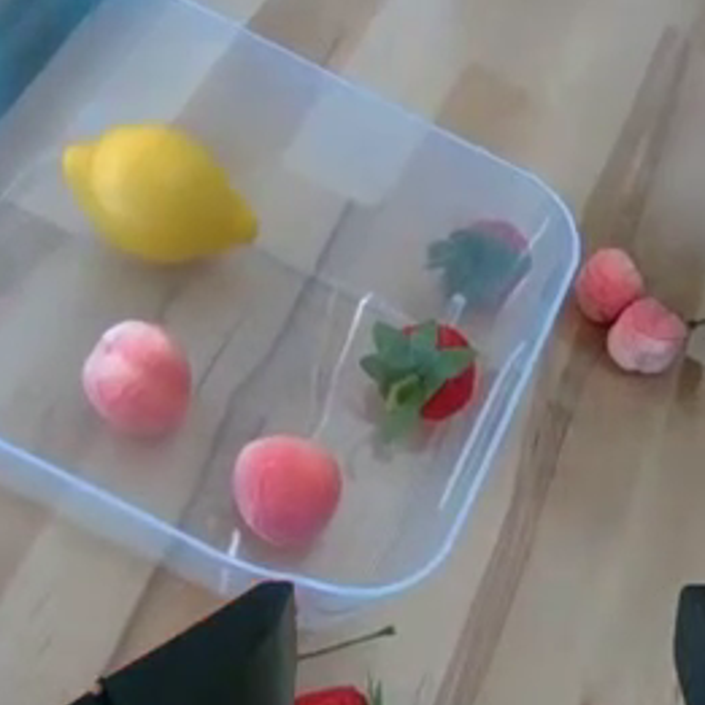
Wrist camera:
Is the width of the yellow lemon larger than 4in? Nope
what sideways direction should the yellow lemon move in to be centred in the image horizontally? Right
